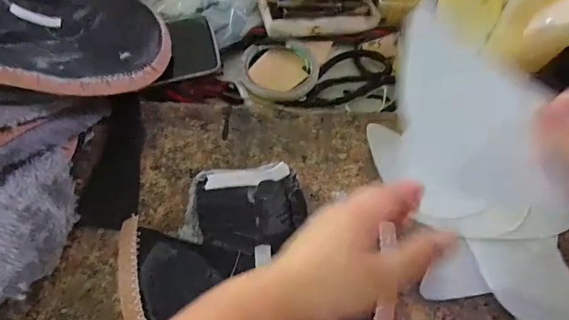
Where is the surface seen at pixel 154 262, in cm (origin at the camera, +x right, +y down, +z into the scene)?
(-10.7, 8.4, 33.2)

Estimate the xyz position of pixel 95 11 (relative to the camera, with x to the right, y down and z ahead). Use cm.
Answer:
(-21.0, -16.5, 44.9)

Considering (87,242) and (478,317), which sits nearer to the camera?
(478,317)

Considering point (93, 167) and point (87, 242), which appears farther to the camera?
point (93, 167)

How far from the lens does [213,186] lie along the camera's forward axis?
13.34 inches

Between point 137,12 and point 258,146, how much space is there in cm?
21.7

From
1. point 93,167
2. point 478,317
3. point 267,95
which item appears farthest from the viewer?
point 267,95

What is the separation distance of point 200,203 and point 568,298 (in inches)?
12.28

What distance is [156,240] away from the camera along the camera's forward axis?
13.66 inches

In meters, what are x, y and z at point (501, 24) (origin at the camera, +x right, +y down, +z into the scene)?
(0.185, -0.116, 0.344)

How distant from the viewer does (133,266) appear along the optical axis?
12.90 inches

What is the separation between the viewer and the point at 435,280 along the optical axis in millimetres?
338

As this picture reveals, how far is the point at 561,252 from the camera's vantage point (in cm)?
35.4

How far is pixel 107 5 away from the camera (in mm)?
462

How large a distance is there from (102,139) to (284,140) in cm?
19.1

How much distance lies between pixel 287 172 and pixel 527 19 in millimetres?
248

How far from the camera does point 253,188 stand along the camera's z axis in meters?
0.35

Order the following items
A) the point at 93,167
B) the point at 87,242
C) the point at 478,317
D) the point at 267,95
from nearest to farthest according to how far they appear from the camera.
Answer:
the point at 478,317
the point at 87,242
the point at 93,167
the point at 267,95

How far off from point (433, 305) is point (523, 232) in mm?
110

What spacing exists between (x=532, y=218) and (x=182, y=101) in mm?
368

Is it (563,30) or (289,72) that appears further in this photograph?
(289,72)

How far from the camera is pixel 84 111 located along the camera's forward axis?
40.8cm

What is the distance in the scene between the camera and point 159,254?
33.7 cm
